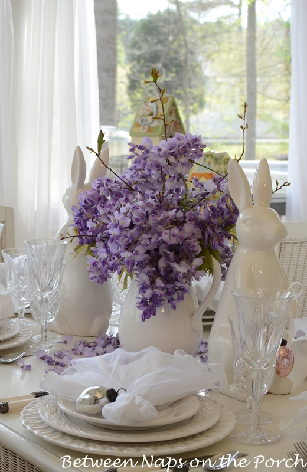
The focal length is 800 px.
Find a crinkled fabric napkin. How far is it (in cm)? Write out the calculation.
Position in the image: (139, 380)
Endpoints: (39, 384), (225, 379)
Size in pixels = sqrt((225 - 39)^2 + (384 - 379)^2) = 186 px
Physical size ≈ 28.1 cm
Distance = focal length * physical size / size in pixels = 800 * 28.1 / 186 = 120.9 cm
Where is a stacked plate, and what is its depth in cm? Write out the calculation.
Position in the image: (134, 439)
Endpoints: (22, 423), (231, 428)
Size in pixels = sqrt((231 - 22)^2 + (428 - 423)^2) = 209 px
Physical size ≈ 29.8 cm
Distance = focal length * physical size / size in pixels = 800 * 29.8 / 209 = 114.1 cm
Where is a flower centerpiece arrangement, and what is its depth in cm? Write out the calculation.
Position in the image: (156, 219)
Endpoints: (142, 318), (158, 72)
Size in pixels = sqrt((158 - 142)^2 + (318 - 72)^2) = 247 px
Physical size ≈ 42.7 cm
Distance = focal length * physical size / size in pixels = 800 * 42.7 / 247 = 138.3 cm
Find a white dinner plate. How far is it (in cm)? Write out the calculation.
Position in the image: (126, 448)
Endpoints: (23, 425), (225, 436)
Size in pixels = sqrt((225 - 23)^2 + (436 - 425)^2) = 202 px
Physical size ≈ 28.3 cm
Distance = focal length * physical size / size in pixels = 800 * 28.3 / 202 = 112.1 cm
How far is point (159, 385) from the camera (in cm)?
117.9
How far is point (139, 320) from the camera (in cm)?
141.8
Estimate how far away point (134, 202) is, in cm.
137.0
